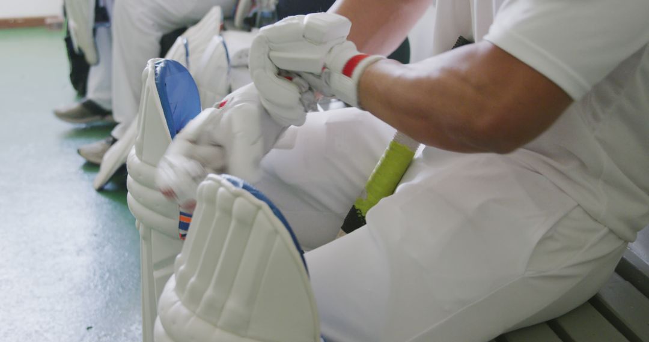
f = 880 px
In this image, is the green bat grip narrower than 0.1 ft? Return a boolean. False
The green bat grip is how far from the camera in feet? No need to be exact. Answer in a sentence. From the lens, the green bat grip is about 4 ft away.
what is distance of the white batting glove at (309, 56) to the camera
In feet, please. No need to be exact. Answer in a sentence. The depth of the white batting glove at (309, 56) is 4 ft.
